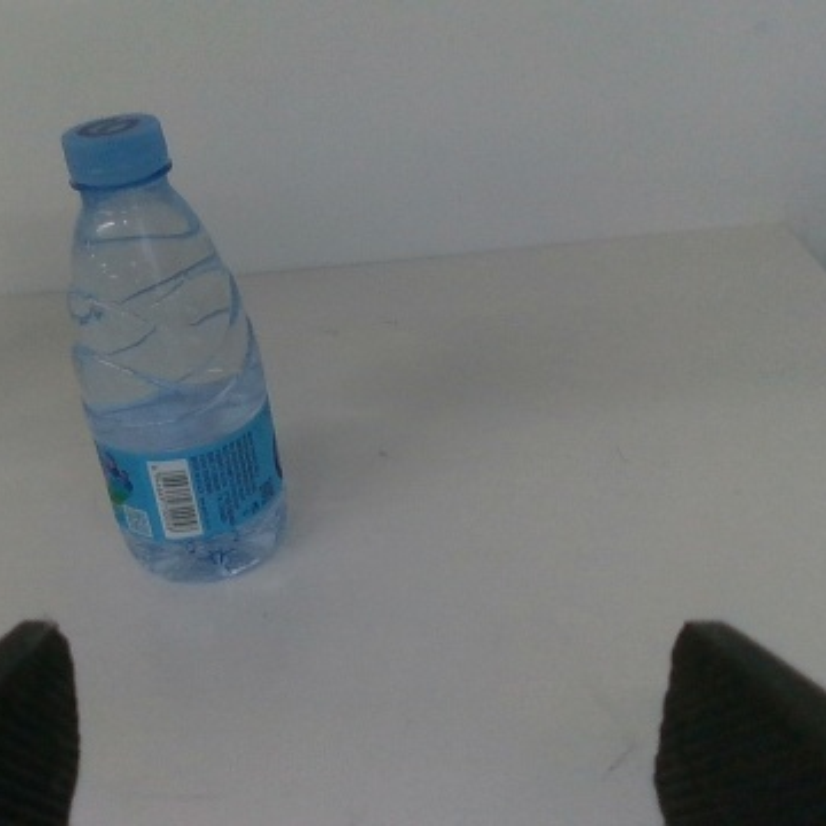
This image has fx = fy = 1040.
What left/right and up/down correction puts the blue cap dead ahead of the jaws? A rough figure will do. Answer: 68 mm to the left / 37 mm up
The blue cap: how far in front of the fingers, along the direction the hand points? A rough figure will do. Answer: 221 mm
